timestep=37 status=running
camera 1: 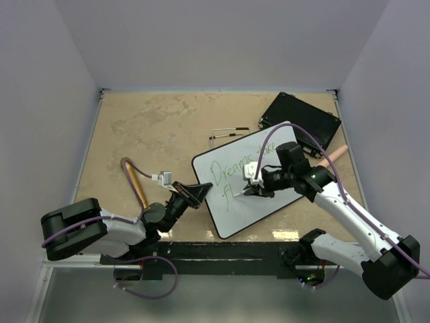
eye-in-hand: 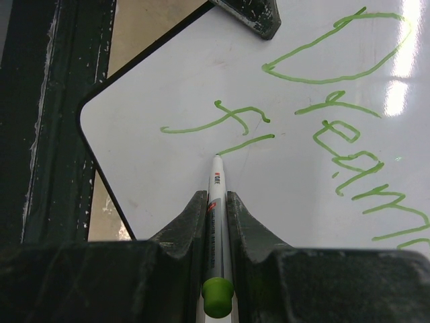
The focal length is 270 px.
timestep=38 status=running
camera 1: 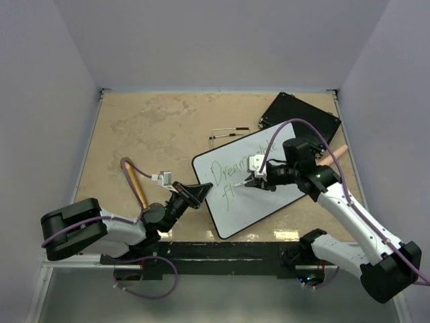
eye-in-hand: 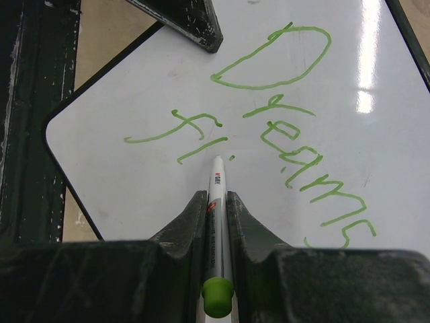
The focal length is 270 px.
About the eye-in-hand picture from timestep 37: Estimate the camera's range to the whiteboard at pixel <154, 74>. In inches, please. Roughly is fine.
8 in
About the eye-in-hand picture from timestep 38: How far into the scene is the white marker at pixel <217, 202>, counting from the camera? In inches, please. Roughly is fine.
5 in
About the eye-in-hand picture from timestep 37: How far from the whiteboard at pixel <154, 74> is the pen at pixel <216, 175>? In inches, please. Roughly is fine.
4 in
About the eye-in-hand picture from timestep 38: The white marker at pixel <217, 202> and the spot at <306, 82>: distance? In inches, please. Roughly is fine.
4 in
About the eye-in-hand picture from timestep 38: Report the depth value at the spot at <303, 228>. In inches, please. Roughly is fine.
7 in
